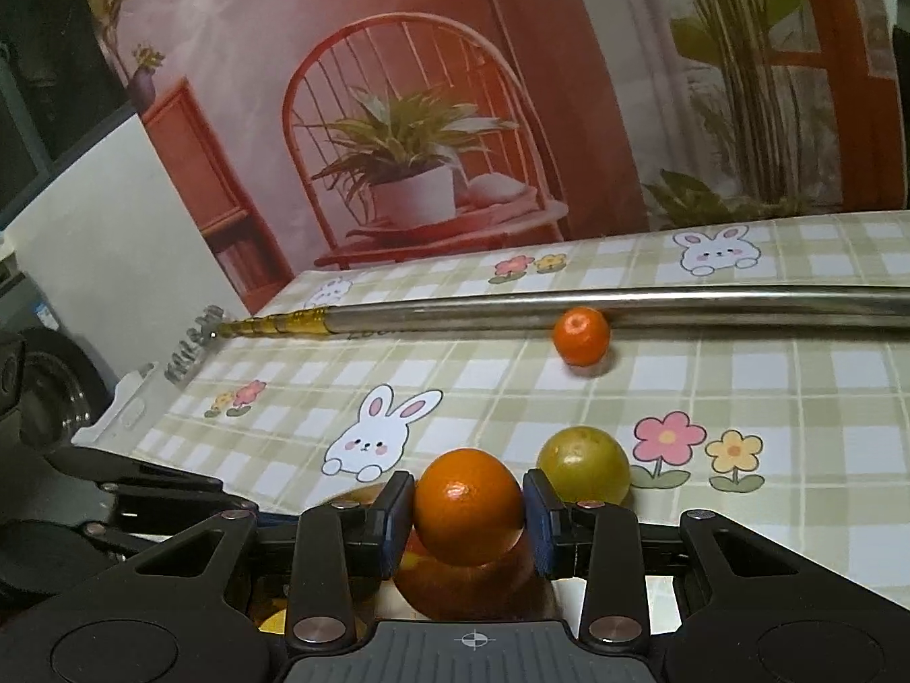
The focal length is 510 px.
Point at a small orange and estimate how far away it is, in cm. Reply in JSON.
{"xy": [467, 499], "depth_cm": 12.4}
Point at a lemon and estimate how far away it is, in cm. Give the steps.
Pixel: (583, 460)
Edge pixels: (537, 462), (629, 466)
Size in pixels = √((629 − 537)² + (466 − 462)²) = 92 px
True size ≈ 4.6 cm
Distance = focal length × true size ÷ size in pixels = 510 × 4.6 ÷ 92 = 25.5 cm
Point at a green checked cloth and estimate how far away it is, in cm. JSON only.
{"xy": [882, 457], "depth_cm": 19.1}
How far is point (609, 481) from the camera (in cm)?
22.9
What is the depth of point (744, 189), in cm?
57.3
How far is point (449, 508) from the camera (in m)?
0.123
